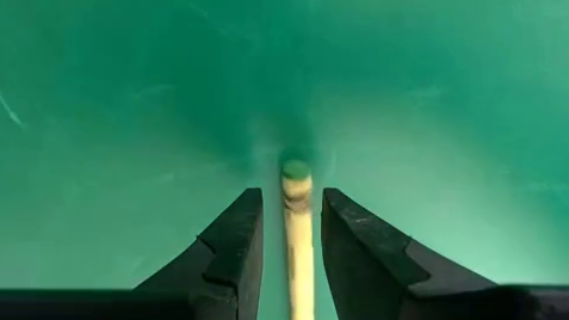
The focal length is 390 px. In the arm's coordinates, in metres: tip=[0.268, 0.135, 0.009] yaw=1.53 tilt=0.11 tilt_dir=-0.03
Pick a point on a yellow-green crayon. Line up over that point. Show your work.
Yellow-green crayon: pixel (297, 254)
Where the gripper would land: (298, 199)
Error right in the picture: about 0.001 m
Error up in the picture: about -0.021 m
Picture right, in the arm's axes = (cos(yaw), sin(yaw)) = (cos(1.53), sin(1.53)) = (0.041, 0.999)
Picture up, in the arm's axes = (-sin(yaw), cos(yaw)) = (-0.999, 0.041)
Move = error right * picture right + error up * picture up = 0.001 * (0.041, 0.999) + (-0.021) * (-0.999, 0.041) = (0.021, 0.000) m
Target = tip + move = (0.268, 0.135) + (0.021, 0.000) = (0.289, 0.135) m
Distance to move = sqrt(0.021^2 + 0.000^2) = 0.021 m
Already lined up (within 0.02 m)? 0.021 >= 0.02, so no
